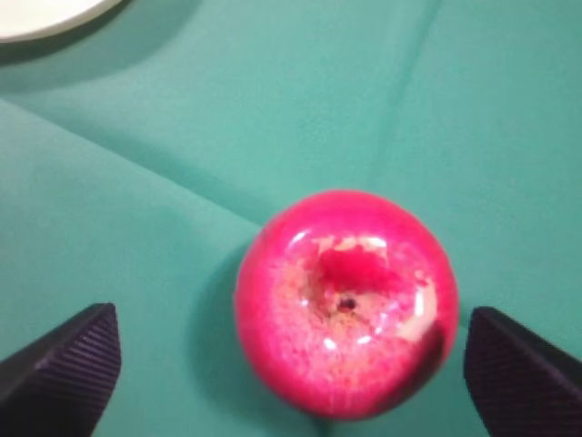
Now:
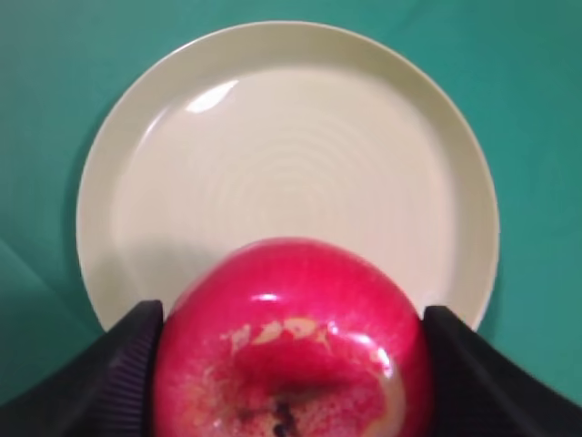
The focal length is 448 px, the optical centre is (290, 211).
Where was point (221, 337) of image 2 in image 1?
moved
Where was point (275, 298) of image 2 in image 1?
moved
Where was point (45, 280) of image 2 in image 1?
out of view
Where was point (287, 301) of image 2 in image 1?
moved
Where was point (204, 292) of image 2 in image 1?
moved
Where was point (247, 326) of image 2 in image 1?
moved
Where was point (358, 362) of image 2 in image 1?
moved
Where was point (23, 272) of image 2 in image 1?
out of view
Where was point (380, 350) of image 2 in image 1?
moved
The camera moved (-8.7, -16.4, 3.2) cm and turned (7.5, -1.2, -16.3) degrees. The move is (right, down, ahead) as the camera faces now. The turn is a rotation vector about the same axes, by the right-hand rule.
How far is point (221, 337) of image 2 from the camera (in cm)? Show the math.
Match in image 1: it moved, so can't triangulate
Depth by eye ~ 9.1 cm
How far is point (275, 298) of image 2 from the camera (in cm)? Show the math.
Match in image 1: it moved, so can't triangulate
Depth by eye ~ 9.3 cm
